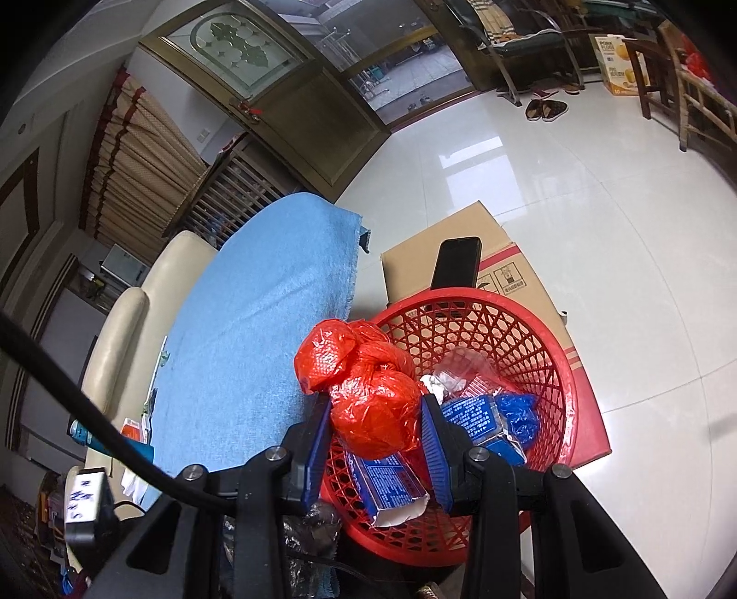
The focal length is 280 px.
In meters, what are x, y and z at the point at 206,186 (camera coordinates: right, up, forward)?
(-1.366, 1.131, 1.834)

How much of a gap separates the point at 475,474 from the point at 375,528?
7.16 inches

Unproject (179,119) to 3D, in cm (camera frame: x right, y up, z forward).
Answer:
(-190.2, 201.4, 172.7)

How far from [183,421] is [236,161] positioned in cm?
198.1

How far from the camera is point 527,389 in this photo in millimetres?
261

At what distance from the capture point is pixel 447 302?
0.274 meters

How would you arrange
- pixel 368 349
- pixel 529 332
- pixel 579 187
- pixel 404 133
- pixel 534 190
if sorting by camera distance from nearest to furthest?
pixel 368 349 < pixel 529 332 < pixel 579 187 < pixel 534 190 < pixel 404 133

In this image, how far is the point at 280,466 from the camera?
73 mm

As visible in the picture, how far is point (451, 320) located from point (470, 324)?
0.021 meters

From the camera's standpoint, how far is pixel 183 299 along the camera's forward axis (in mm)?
915

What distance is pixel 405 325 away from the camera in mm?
311

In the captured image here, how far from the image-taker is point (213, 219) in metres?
2.161

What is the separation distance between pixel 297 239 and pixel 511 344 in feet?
1.231

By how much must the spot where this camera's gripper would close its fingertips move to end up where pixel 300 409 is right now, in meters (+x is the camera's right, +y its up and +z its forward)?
(-0.070, -0.044, 0.128)

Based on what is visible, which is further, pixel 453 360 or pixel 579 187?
pixel 579 187

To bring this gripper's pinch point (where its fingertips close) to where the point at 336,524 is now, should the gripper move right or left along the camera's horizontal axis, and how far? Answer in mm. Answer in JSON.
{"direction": "left", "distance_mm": 33}

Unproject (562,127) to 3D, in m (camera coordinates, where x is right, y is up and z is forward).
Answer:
(0.998, 1.041, 0.967)

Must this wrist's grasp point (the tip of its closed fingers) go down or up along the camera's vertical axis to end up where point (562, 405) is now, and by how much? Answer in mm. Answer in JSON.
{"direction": "down", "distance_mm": 23}

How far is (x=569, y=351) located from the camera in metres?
0.286

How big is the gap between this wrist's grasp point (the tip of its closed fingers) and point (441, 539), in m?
0.152

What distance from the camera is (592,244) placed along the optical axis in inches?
27.48

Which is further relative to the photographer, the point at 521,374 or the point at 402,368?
the point at 521,374

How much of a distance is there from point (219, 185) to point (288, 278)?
82.79 inches

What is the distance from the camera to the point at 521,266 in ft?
1.259

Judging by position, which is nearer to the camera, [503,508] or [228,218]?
[503,508]

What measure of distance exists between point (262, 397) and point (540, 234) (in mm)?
987

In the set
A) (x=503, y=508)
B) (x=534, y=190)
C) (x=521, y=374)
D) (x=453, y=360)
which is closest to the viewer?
(x=503, y=508)
